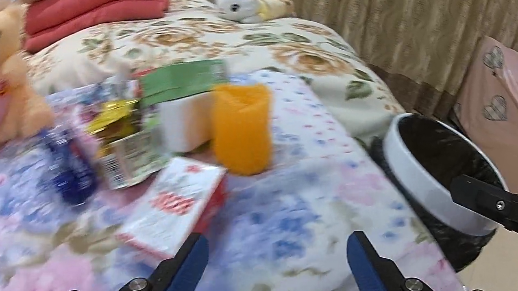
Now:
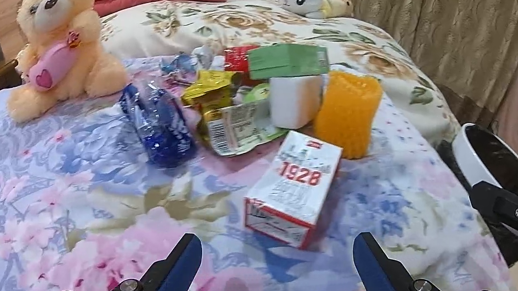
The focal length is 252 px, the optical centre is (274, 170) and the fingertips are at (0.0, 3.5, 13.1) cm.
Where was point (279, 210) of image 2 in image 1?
[144, 244]
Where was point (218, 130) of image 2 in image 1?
[112, 164]
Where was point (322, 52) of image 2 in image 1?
[218, 65]
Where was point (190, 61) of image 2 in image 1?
[104, 92]
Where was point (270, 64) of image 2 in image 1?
[157, 89]
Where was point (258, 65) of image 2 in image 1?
[148, 91]
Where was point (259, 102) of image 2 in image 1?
[153, 128]
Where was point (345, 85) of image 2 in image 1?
[224, 100]
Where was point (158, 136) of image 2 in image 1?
[64, 177]
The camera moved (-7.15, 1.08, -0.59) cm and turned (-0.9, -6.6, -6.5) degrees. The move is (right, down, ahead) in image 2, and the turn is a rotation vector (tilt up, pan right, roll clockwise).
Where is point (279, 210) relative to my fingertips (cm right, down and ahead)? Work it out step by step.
Same point in image 1: (144, 244)
Lens distortion: too large to triangulate
Estimated depth ~ 15.1 cm
Right of the camera = (x - centre x) * depth / focal length = (279 - 274) * 15.1 / 252 = 0.3 cm
Down from the camera = (y - centre y) * depth / focal length = (210 - 170) * 15.1 / 252 = 2.4 cm
From the fingertips = (right, down, depth) - fingertips = (0.3, 2.4, 15.1) - (0.0, 3.5, 13.1) = (0.3, -1.1, 2.0) cm
Between the fingers? no
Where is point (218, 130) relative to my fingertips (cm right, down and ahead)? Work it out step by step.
Same point in image 1: (112, 164)
Lens distortion: too large to triangulate
Estimated depth ~ 20.8 cm
Right of the camera = (x - centre x) * depth / focal length = (218 - 274) * 20.8 / 252 = -4.6 cm
Down from the camera = (y - centre y) * depth / focal length = (130 - 170) * 20.8 / 252 = -3.3 cm
From the fingertips = (right, down, depth) - fingertips = (-4.6, -3.3, 20.8) - (0.0, 3.5, 13.1) = (-4.6, -6.8, 7.7) cm
Between the fingers? no
